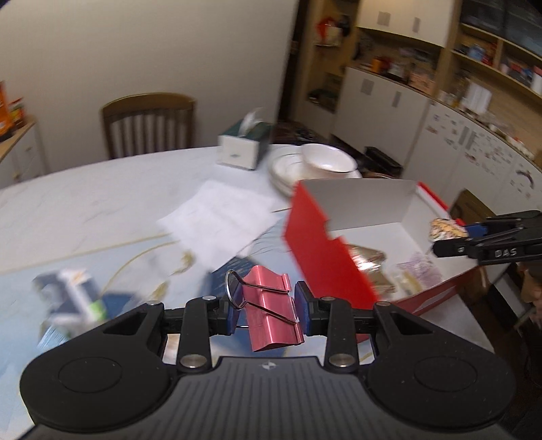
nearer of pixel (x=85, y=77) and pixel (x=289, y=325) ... pixel (x=289, y=325)
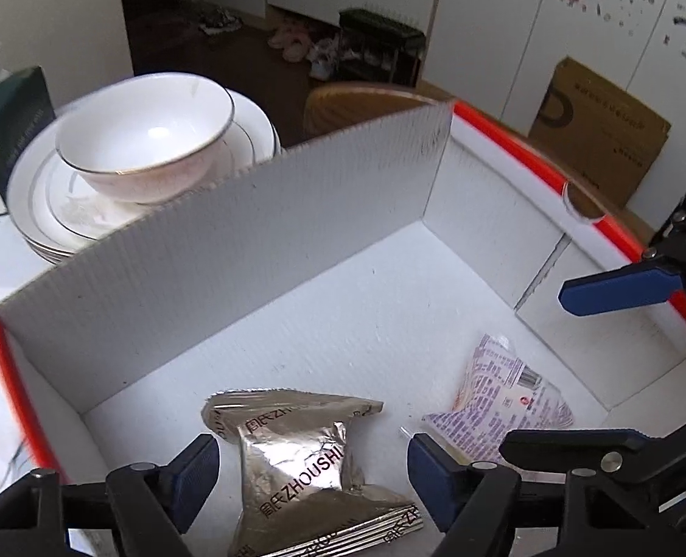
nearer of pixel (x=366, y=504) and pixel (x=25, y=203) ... pixel (x=366, y=504)
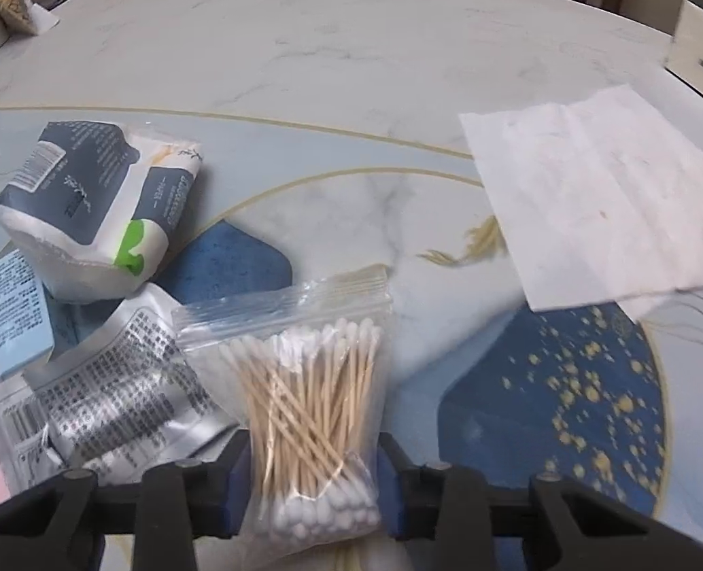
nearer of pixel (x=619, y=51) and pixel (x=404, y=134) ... pixel (x=404, y=134)
